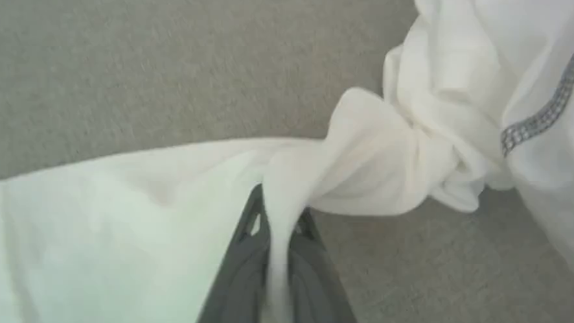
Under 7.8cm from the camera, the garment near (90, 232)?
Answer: nope
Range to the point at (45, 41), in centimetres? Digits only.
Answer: 17.8
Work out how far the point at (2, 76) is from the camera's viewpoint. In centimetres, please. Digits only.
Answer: 16.5
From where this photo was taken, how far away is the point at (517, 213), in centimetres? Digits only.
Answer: 16.5
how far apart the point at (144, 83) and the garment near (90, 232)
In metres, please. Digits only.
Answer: 0.079
